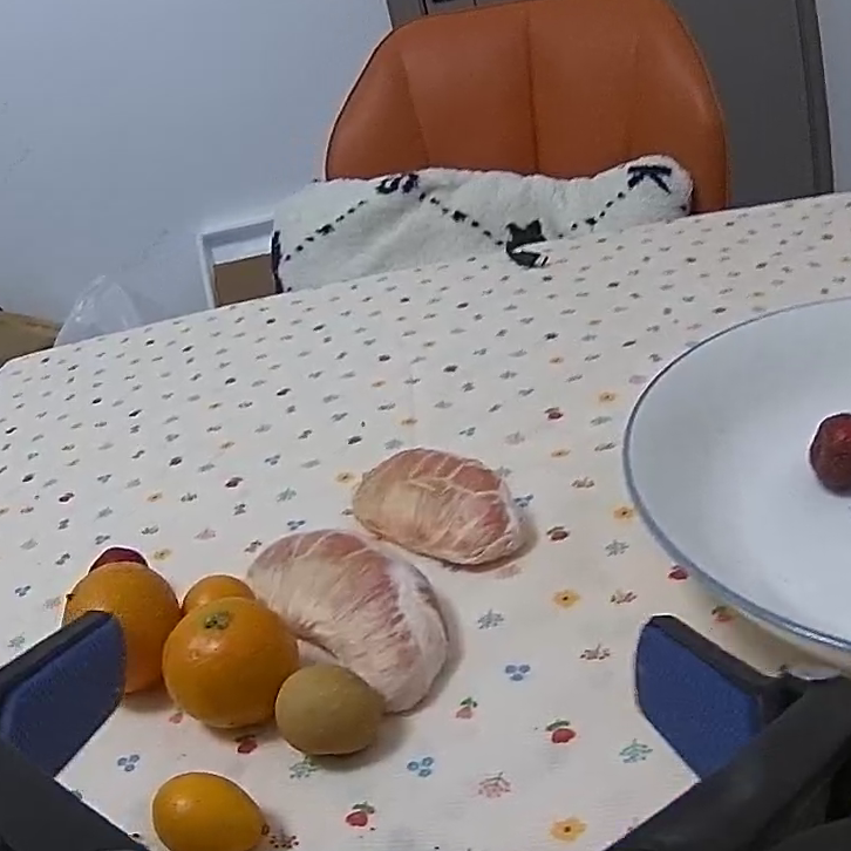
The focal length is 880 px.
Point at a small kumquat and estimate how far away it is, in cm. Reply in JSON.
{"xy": [208, 817], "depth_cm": 19.5}
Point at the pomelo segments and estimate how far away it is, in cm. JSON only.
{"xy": [366, 618], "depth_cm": 25.6}
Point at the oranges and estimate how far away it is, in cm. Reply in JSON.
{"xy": [231, 661], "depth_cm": 23.4}
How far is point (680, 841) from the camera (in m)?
0.061
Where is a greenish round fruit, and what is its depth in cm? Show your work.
Pixel: (327, 708)
Edges: (279, 692), (379, 735)
Span in the image = √((379 - 279)² + (735 - 692)²) = 109 px
Real span ≈ 2.9 cm
Depth = focal length · real span / span in the image = 880 · 2.9 / 109 = 23.4 cm
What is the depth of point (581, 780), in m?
0.201
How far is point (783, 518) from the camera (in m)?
0.262
